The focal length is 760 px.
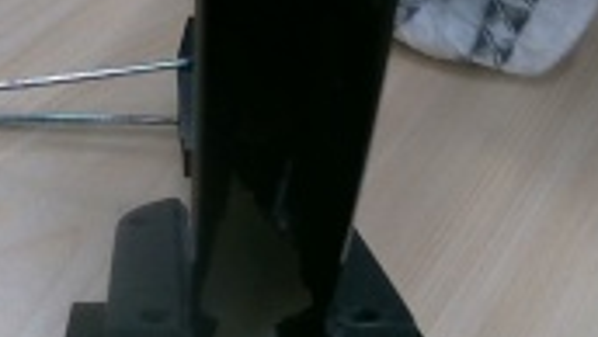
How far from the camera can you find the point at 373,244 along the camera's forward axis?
0.219 metres

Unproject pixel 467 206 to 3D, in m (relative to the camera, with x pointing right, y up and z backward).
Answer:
(0.049, -0.012, -0.238)

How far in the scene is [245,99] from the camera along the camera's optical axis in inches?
2.68

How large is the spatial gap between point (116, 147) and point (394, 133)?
0.288 feet

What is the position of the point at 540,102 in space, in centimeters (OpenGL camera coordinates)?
(7.8, 2.1, -27.3)

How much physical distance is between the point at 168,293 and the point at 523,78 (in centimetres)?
21.9

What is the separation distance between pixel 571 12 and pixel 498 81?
0.097 feet

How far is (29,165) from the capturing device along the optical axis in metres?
0.197

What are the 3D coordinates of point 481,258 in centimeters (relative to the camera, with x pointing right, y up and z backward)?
(5.1, -2.6, -22.9)

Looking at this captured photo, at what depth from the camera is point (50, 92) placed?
0.212m

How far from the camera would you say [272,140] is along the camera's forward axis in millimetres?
71

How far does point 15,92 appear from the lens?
208 millimetres

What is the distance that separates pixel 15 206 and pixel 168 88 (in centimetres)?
6.1

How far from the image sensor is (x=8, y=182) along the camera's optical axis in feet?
0.630

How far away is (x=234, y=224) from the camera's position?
0.247 feet

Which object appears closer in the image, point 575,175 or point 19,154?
point 19,154

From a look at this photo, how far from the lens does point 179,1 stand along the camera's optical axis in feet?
0.810

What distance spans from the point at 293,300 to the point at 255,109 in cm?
2.3
